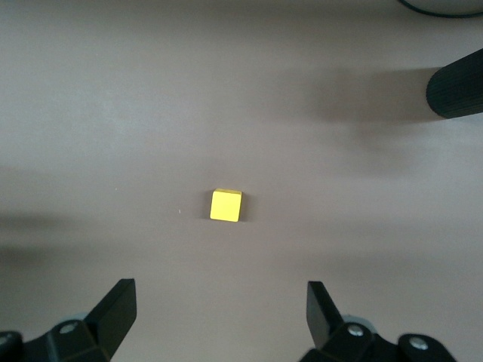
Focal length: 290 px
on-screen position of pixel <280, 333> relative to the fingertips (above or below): below
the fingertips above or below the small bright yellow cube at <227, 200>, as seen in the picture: below
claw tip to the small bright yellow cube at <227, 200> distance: 0.353 m
